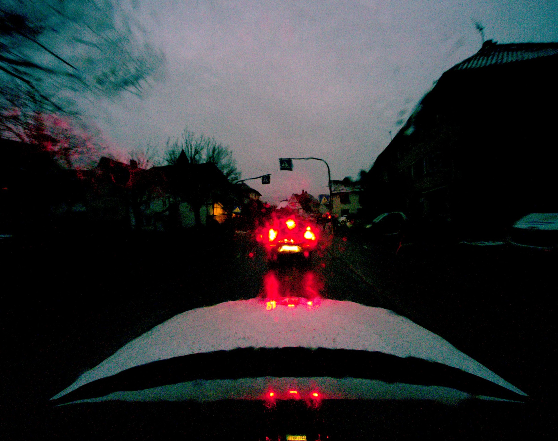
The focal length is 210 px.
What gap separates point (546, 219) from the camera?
4.28m

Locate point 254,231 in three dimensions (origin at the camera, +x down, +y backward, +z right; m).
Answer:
(1.29, -24.31, -2.72)

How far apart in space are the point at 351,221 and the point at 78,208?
54746mm

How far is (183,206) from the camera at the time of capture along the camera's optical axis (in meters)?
30.3

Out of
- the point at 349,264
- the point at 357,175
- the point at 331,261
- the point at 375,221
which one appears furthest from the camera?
the point at 357,175

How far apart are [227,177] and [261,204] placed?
17.9 meters

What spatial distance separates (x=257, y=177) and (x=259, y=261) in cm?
1849

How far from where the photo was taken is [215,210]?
31.5 meters

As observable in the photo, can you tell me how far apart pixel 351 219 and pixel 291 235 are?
15.4 metres

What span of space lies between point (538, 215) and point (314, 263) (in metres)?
5.43

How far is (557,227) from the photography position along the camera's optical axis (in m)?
4.03

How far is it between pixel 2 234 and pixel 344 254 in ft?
90.0

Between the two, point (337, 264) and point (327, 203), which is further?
point (327, 203)

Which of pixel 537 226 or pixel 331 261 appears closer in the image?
pixel 537 226

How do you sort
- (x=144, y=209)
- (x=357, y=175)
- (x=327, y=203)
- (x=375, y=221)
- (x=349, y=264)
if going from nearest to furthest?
(x=349, y=264)
(x=375, y=221)
(x=327, y=203)
(x=144, y=209)
(x=357, y=175)

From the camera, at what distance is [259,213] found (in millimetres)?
34074

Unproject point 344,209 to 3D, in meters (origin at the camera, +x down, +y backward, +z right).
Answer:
(-2.04, -40.88, 12.81)

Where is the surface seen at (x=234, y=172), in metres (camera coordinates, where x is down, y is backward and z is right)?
(-3.74, -16.78, -3.52)

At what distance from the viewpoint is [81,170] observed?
1296 centimetres

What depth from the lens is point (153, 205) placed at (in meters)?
31.3

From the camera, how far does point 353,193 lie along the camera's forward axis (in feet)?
132

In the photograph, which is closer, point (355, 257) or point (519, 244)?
point (519, 244)

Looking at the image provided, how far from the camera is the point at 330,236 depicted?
15080mm
